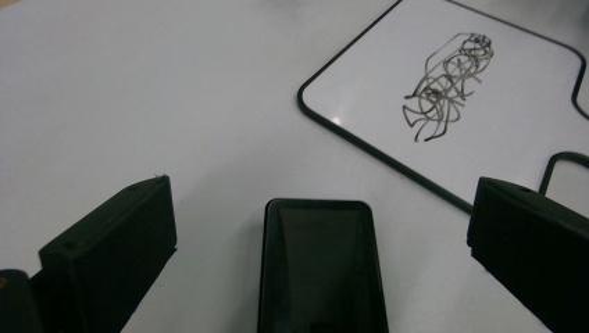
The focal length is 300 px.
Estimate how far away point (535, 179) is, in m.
0.182
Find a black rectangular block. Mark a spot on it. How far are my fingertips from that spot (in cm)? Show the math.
Where the fingertips would meet: pixel (320, 186), depth: about 11.4 cm
Black rectangular block: pixel (320, 268), depth: about 12.4 cm
Forward = object depth - fingertip depth = 12.4 - 11.4 = 1.0 cm
Right of the fingertips: about 0.1 cm
Down from the fingertips: about 3.4 cm
Distance = sqrt(forward^2 + right^2 + down^2) = sqrt(1.0^2 + 0.1^2 + 3.4^2) = 3.5 cm
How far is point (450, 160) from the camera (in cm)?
18.7
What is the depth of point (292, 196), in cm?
17.3
